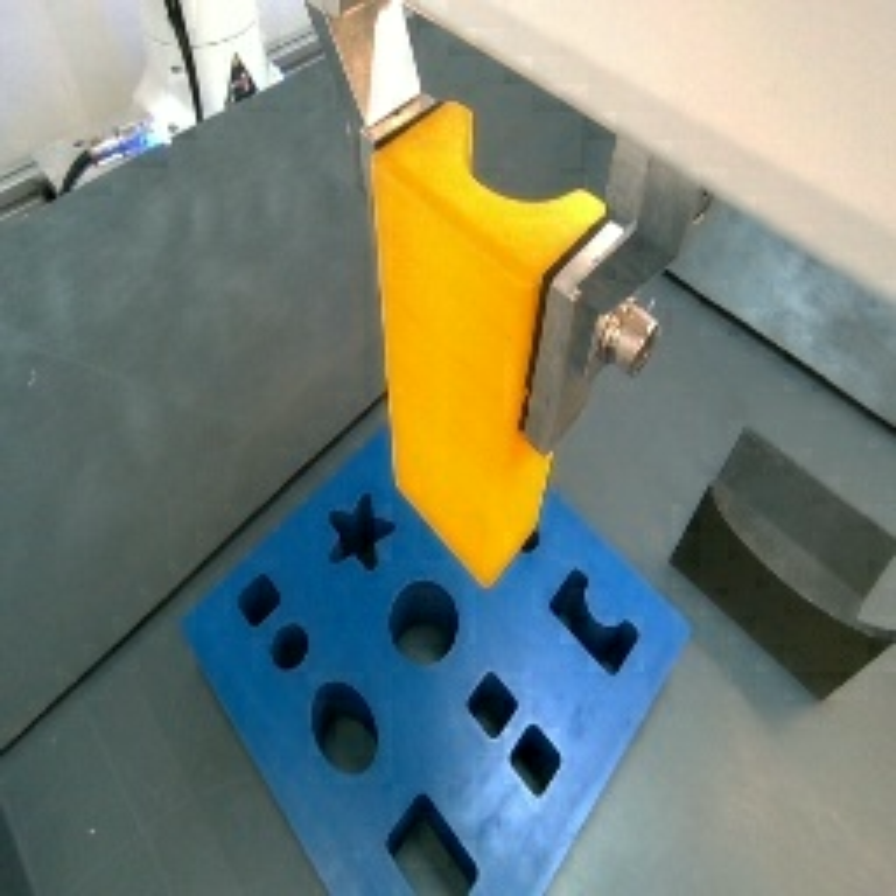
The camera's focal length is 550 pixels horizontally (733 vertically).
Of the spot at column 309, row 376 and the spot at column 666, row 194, the spot at column 666, row 194 is higher.
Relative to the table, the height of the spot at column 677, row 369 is 0.0cm.
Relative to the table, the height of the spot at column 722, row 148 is 33.6cm.
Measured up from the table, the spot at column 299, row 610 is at 5.0cm.
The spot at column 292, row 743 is 5.0cm above the table.
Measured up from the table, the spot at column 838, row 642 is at 4.7cm.
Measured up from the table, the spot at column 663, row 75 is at 34.0cm.
